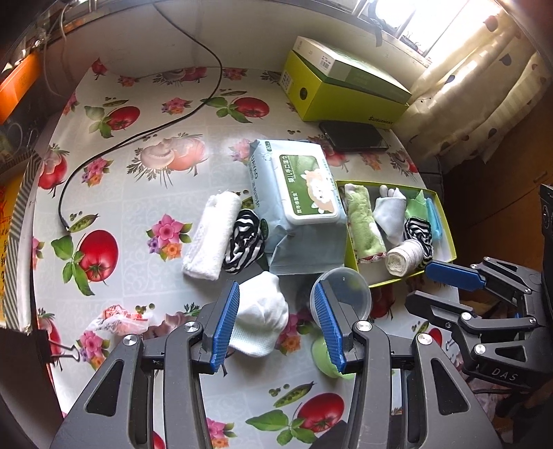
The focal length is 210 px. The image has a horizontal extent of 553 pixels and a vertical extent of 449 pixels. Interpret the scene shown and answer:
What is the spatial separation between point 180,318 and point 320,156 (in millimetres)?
260

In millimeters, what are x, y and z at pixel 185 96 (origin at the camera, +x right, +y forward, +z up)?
(-174, 325, 264)

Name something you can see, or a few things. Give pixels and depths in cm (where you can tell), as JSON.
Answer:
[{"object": "black cable", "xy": [136, 136]}, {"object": "rolled white towel", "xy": [213, 231], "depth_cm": 22.2}, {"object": "yellow-green tray", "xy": [446, 221], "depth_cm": 34.5}, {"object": "white sock", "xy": [264, 318], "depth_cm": 19.2}, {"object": "striped sock", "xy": [244, 243], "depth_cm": 22.2}]

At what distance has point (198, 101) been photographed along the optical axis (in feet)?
1.070

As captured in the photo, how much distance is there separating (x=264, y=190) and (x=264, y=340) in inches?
6.34

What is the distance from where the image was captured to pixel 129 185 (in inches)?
9.46

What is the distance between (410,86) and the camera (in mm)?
412

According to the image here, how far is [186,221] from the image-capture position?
0.813 feet

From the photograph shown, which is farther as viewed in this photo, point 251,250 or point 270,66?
point 270,66

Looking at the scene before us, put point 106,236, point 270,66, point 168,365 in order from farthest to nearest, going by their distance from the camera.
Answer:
point 270,66, point 106,236, point 168,365

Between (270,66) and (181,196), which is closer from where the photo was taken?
(181,196)

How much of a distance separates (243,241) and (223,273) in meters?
0.048

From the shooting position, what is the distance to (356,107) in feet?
1.178

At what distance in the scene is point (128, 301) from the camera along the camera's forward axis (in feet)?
0.641

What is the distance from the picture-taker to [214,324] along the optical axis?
81mm

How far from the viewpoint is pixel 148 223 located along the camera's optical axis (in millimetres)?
233

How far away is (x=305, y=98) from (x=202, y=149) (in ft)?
0.701

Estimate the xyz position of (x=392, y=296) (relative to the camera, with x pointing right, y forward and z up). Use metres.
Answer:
(0.184, 0.286, -0.102)
